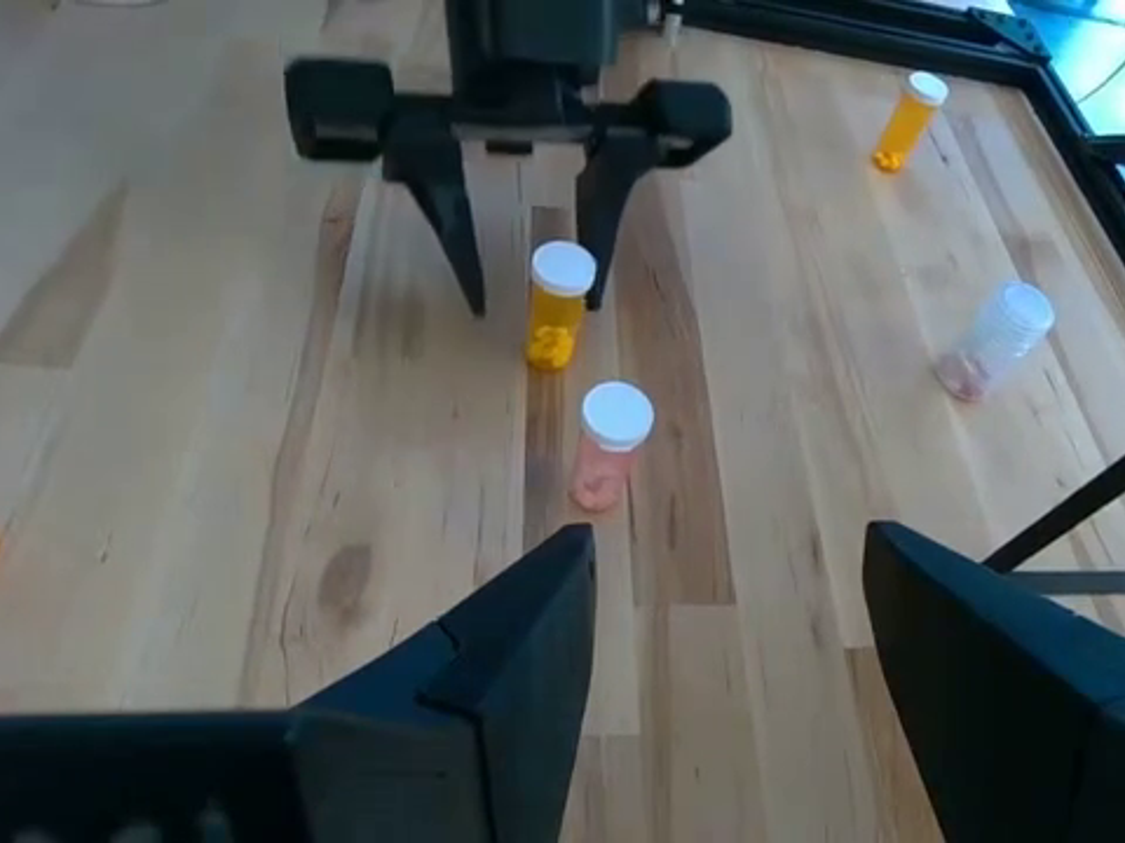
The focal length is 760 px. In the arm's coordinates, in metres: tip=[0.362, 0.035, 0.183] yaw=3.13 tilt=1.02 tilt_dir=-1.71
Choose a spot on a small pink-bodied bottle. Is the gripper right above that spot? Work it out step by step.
Small pink-bodied bottle: at (617, 406)
Going straight down, the gripper lands at: (584, 805)
Gap right in the picture ~ -0.005 m (as if seen from straight overhead; perspective puts the point's pixel right of the landing spot)
Gap up in the picture ~ 0.121 m
Picture right, in the arm's axes = (cos(yaw), sin(yaw)) = (cos(3.13), sin(3.13)) = (-1.000, 0.012)
Picture up, in the arm's axes = (-sin(yaw), cos(yaw)) = (-0.012, -1.000)
Move = gap right * picture right + gap up * picture up = -0.005 * (-1.000, 0.012) + 0.121 * (-0.012, -1.000) = (0.004, -0.121) m
New position = tip + move = (0.362, 0.035) + (0.004, -0.121) = (0.366, -0.086) m
Distance to move = sqrt(0.004**2 + (-0.121)**2) = 0.121 m
Lined up (within 0.02 m)? 0.121 >= 0.02, so no
